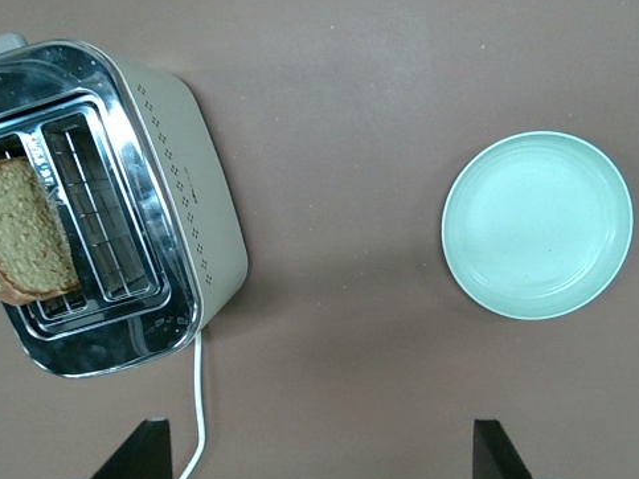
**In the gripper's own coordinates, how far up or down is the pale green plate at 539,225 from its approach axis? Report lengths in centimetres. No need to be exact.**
It's 4 cm up in the gripper's frame.

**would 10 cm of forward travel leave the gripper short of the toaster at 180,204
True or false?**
true

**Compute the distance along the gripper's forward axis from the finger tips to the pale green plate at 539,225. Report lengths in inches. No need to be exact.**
Around 15 in to go.

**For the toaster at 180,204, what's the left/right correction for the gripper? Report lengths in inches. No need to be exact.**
Best guess: 5 in to the left.

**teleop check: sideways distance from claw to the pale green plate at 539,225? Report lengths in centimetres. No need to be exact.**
Around 21 cm to the right.

